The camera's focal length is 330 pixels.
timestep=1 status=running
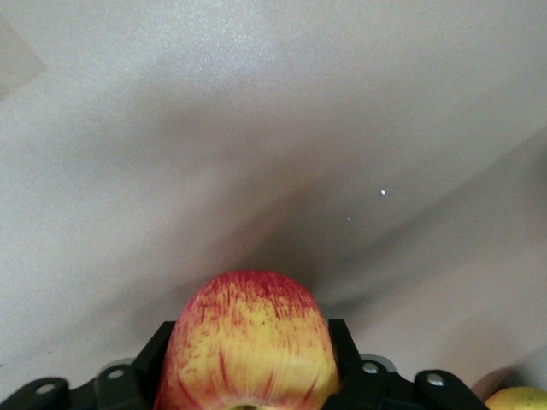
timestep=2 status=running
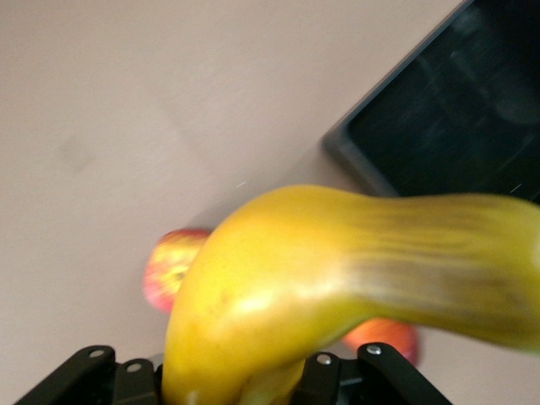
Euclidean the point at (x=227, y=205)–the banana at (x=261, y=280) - 24.8 centimetres.
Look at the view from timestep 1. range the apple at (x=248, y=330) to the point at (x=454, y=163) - 11.9 centimetres.
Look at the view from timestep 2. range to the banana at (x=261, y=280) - 9.3 centimetres.
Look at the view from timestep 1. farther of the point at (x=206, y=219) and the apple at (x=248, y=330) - The point at (x=206, y=219).
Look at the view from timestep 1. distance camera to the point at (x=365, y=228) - 15.7 centimetres.
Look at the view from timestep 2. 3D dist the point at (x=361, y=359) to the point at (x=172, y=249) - 19.4 centimetres.
